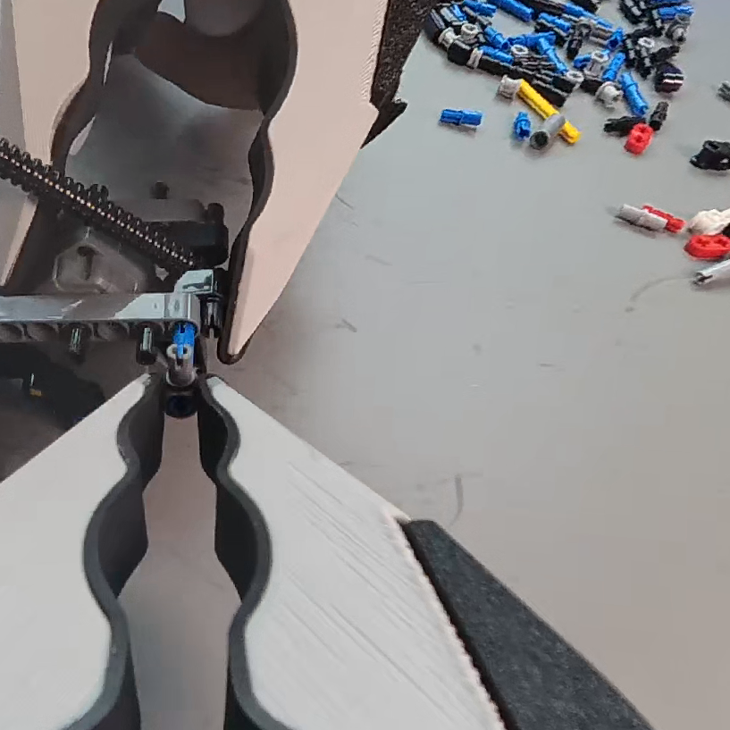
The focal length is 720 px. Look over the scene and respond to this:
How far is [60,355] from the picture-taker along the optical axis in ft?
0.585

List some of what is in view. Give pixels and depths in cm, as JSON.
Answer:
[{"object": "long black ribbed rod", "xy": [35, 175], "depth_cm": 14.6}]

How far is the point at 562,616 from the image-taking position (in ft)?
0.647

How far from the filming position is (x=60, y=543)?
0.272 ft

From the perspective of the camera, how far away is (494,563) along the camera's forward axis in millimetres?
202

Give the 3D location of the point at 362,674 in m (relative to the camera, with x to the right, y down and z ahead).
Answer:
(0.000, 0.032, 0.074)

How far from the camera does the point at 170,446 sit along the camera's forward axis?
0.643 feet

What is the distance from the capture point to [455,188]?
299 millimetres

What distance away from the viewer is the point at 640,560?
8.48 inches

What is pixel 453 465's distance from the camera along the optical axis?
218 millimetres
